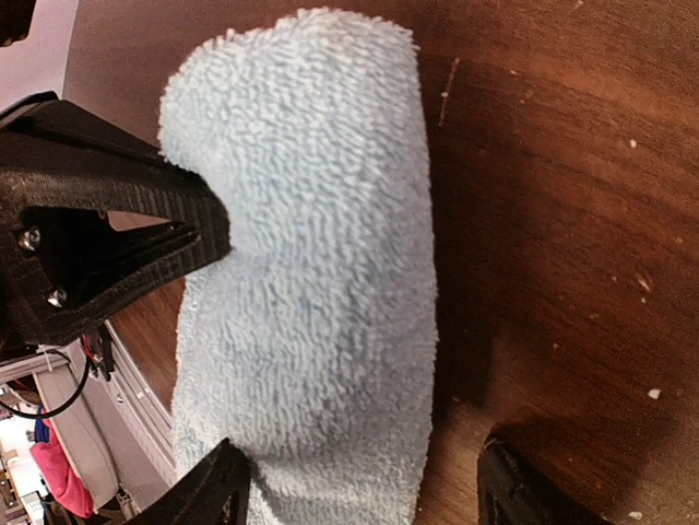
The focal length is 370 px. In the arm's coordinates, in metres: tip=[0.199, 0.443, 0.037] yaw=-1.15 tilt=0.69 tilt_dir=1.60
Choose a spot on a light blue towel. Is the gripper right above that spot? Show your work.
Light blue towel: at (307, 338)
Going straight down, the gripper lands at: (361, 459)
Offset right in the image ≈ -0.005 m
Offset up in the image ≈ 0.040 m
Image right, in the arm's axes = (cos(yaw), sin(yaw)) = (cos(-1.15), sin(-1.15)) = (0.408, -0.913)
Image up, in the arm's axes = (-sin(yaw), cos(yaw)) = (0.913, 0.408)
Move = offset right × image right + offset up × image up = -0.005 × (0.408, -0.913) + 0.040 × (0.913, 0.408) = (0.034, 0.021) m
New position = tip + move = (0.199, 0.443) + (0.034, 0.021) = (0.233, 0.464) m
Distance to move = √(0.034² + 0.021²) = 0.040 m
Lined up (within 0.02 m)? 0.040 ≥ 0.02, so no
